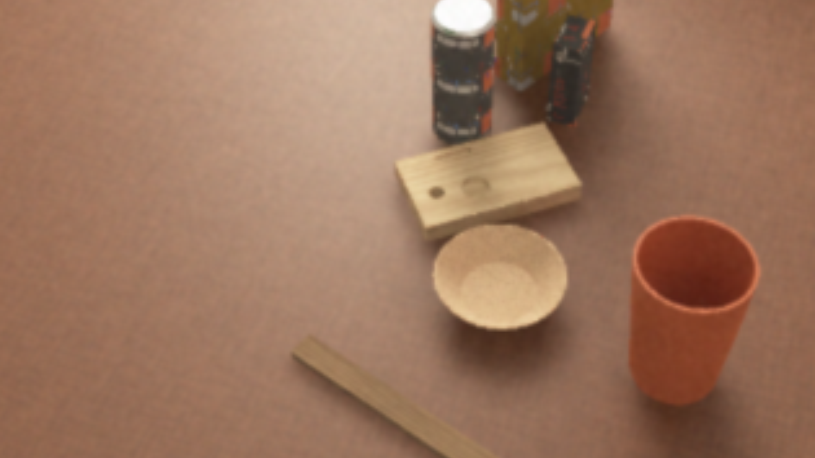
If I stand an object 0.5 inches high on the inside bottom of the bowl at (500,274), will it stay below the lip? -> Yes.
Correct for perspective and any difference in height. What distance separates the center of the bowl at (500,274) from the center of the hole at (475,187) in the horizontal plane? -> 4.0 inches.
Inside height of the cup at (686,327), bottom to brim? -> 4.6 inches.
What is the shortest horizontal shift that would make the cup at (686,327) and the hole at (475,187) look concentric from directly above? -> 8.7 inches.
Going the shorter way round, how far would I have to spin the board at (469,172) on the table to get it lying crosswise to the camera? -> 19°.
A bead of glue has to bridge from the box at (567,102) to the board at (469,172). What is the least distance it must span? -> 0.8 inches.
